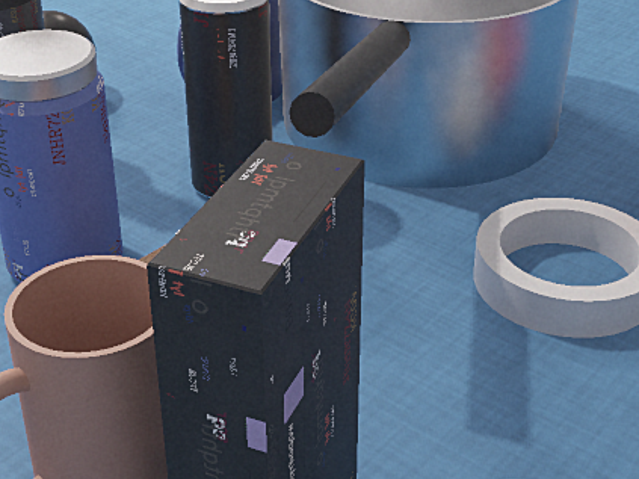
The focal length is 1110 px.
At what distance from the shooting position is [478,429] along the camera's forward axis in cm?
53.2

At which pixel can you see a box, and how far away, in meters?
(263, 361), 0.341 meters

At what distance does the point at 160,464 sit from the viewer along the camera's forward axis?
0.46 metres

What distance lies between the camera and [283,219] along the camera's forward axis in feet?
1.18

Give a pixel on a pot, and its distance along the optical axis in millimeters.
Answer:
(443,73), 667 millimeters

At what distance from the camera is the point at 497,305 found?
1.985 feet

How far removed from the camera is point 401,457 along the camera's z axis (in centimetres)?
51.6

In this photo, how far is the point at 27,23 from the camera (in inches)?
26.92

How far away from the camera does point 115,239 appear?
2.048 ft

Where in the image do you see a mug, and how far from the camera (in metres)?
(77, 405), 0.426 metres
